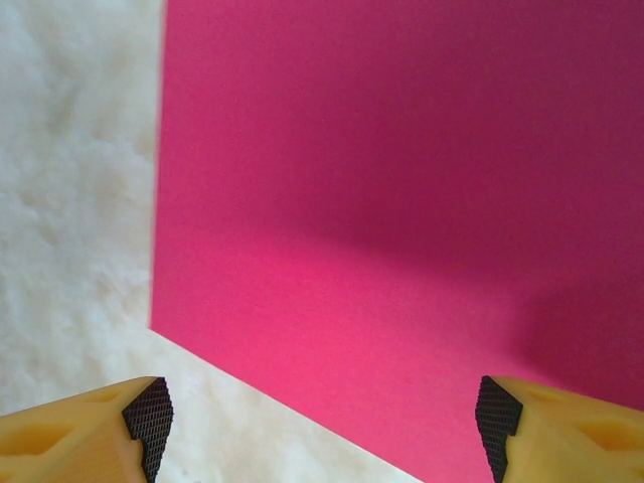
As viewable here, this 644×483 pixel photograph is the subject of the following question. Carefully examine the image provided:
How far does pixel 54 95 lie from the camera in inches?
8.35

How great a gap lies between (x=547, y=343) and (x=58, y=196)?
0.813ft

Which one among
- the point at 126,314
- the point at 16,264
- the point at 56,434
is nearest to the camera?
the point at 56,434

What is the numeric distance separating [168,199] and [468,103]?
0.127 m

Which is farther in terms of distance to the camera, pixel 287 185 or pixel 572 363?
pixel 287 185

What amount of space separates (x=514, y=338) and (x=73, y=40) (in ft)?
0.772

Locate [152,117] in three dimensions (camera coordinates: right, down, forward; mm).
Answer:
(-74, -56, 171)

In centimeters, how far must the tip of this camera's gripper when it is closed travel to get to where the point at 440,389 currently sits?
4.3

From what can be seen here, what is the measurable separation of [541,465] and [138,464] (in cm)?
7.7

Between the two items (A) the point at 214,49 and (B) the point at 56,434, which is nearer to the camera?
(B) the point at 56,434

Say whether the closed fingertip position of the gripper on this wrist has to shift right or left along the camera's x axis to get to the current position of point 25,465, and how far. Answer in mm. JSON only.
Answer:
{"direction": "left", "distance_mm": 44}

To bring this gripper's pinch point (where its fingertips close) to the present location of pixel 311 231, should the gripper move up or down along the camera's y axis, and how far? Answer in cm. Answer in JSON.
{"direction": "up", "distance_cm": 4.0}

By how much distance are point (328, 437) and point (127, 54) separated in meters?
0.181

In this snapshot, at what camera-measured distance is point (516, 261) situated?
0.102m

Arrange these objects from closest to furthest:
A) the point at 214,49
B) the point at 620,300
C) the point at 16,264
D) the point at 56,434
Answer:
the point at 56,434
the point at 620,300
the point at 214,49
the point at 16,264

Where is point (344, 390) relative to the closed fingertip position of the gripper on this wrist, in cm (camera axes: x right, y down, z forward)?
(0.7, 1.5, 4.3)

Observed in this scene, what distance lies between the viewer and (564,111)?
9.2 centimetres

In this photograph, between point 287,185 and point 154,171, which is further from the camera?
point 154,171

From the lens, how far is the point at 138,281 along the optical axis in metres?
0.193

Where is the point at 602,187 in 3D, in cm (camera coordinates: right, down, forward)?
(6.5, -1.3, 9.0)

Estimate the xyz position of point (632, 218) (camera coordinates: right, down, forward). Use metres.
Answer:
(0.070, -0.006, 0.088)

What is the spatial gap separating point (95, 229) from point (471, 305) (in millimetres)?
191

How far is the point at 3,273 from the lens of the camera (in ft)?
0.923

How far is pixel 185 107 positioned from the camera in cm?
16.0

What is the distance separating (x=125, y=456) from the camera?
0.245 feet

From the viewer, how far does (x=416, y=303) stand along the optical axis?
0.388 ft

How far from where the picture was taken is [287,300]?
0.473ft
